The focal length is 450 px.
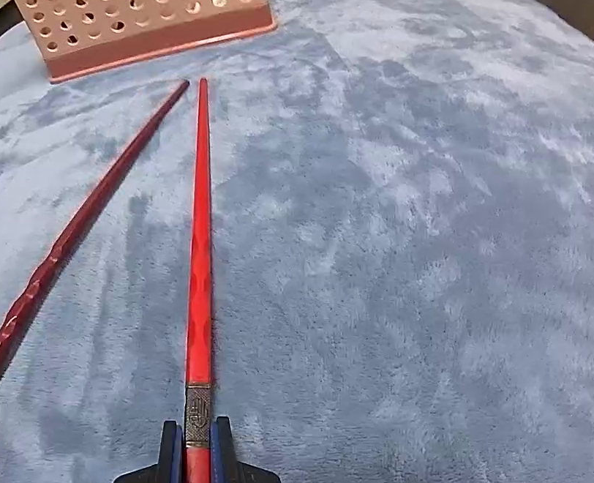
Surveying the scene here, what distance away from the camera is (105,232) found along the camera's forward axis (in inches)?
7.25

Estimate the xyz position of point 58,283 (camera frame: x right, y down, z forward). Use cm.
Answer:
(-9.7, 1.5, 16.6)

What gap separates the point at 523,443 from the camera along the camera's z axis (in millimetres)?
114

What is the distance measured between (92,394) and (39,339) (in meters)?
0.036

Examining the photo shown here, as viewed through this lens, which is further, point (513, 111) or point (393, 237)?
point (513, 111)

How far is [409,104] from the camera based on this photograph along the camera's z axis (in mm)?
229

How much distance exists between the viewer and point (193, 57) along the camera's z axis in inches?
11.61

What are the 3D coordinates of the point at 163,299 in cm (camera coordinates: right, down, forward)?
(-4.8, 2.1, 15.8)

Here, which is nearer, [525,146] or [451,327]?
[451,327]

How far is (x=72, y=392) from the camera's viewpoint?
133 mm

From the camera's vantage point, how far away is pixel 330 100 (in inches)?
9.21

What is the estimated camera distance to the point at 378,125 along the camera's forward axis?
0.714 feet

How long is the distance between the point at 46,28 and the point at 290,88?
0.656 feet

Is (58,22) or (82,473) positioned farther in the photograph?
(58,22)

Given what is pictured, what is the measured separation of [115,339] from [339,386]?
0.080 meters

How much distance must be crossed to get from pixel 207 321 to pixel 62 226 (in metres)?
0.097

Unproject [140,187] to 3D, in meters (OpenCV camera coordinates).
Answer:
(-0.071, -0.026, 0.201)

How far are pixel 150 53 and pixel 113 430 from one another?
0.278 m

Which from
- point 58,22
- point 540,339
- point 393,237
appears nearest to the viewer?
point 540,339

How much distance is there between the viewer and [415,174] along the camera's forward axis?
0.192 m

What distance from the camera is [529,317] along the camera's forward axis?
143mm

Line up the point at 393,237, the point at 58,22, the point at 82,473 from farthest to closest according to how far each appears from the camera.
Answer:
the point at 58,22 > the point at 393,237 > the point at 82,473

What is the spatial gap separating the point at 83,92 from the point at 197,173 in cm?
15.3
